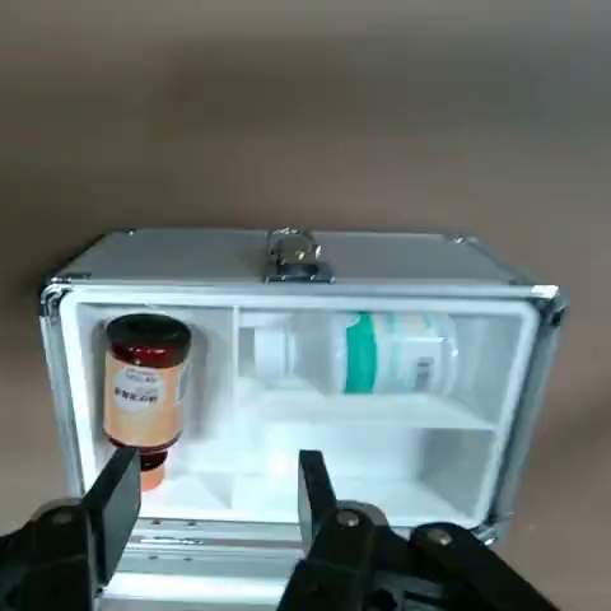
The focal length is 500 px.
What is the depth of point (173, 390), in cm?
25.1
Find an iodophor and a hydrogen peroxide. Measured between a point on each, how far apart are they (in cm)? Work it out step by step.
Iodophor: at (143, 386), depth ≈ 24.4 cm
Hydrogen peroxide: at (369, 351), depth ≈ 23.5 cm
Gap in the image plane ≈ 11.1 cm
Depth gap = 24.4 - 23.5 = 0.9 cm
Distance = sqrt(gap in the image plane^2 + depth gap^2) = sqrt(11.1^2 + 0.9^2) = 11.1 cm
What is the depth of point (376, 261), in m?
0.26
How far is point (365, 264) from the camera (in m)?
0.26
